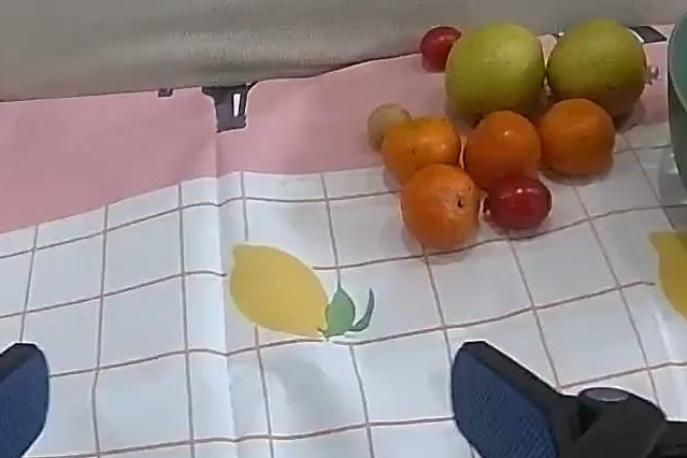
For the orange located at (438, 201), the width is 4 centimeters.
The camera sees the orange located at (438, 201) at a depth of 42 centimeters.
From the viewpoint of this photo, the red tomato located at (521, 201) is 43 centimeters away.
